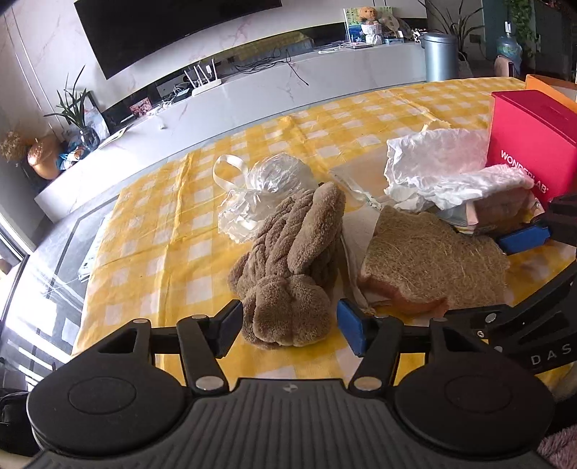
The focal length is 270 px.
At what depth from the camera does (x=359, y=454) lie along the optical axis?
40 mm

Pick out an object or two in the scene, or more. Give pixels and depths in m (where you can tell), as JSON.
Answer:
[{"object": "brown plush towel", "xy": [292, 267], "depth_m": 0.183}, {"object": "desk", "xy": [151, 231], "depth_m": 0.359}, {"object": "long white cabinet", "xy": [252, 105], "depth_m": 1.494}, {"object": "clear plastic bag", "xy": [263, 194]}, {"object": "dark television", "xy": [162, 28], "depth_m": 1.107}]

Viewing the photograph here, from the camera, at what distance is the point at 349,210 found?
279 millimetres

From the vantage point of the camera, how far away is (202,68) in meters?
1.425

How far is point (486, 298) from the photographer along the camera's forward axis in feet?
0.495

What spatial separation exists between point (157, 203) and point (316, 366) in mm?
361

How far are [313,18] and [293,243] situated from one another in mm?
1908

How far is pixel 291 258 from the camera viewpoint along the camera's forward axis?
18.2cm

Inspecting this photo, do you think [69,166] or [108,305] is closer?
[108,305]

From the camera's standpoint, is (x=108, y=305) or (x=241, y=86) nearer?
(x=108, y=305)

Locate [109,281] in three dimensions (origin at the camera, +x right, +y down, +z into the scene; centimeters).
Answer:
(-25.0, 5.5, 31.2)

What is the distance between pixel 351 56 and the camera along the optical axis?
4.556 feet

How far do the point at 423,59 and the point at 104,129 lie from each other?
7.686 ft

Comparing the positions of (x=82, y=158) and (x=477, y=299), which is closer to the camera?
(x=477, y=299)

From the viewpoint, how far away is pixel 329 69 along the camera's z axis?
1.433m

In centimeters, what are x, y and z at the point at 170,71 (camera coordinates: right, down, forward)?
(-79.4, -113.1, 140.5)

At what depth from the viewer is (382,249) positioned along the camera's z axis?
0.180 m

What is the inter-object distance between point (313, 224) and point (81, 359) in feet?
0.473
